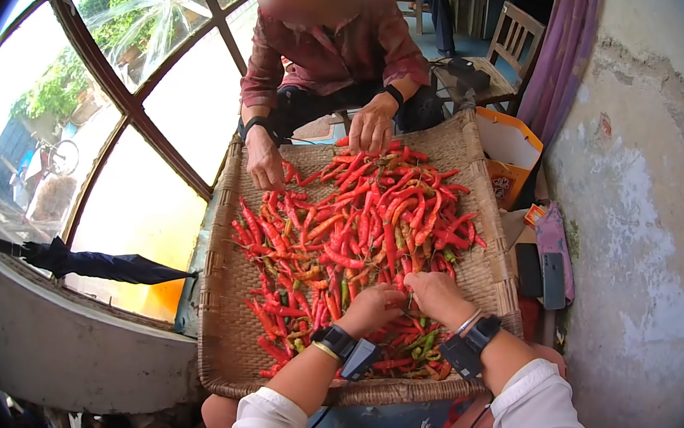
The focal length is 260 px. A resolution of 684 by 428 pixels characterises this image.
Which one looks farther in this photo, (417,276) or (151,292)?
(151,292)

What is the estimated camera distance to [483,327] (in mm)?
303

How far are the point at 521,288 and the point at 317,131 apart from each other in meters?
1.073

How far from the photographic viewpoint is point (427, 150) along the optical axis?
0.603 m

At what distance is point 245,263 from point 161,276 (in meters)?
0.512

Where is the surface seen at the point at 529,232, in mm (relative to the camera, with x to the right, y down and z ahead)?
(554, 53, 625)

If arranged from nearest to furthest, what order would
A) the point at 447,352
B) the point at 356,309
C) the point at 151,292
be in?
1. the point at 447,352
2. the point at 356,309
3. the point at 151,292

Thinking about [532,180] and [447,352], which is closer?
[447,352]

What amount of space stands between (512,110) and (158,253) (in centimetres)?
148.7

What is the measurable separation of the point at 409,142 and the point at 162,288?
1012mm

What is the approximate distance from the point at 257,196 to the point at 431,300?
1.547ft

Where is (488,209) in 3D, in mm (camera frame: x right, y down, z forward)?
(283, -9, 450)

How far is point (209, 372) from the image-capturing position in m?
0.361

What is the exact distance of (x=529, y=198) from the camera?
2.849 ft

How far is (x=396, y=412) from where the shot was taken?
0.603 meters

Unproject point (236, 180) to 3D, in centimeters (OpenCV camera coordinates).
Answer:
(-26.8, -8.6, 62.2)

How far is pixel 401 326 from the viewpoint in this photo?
0.463 meters

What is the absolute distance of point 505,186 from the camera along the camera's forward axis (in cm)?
68.7

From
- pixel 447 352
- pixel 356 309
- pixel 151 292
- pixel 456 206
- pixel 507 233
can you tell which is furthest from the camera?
pixel 151 292

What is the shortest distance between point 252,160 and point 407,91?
0.380 metres

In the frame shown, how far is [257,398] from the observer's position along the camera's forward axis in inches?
10.93

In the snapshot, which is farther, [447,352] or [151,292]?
[151,292]

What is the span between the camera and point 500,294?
370 millimetres
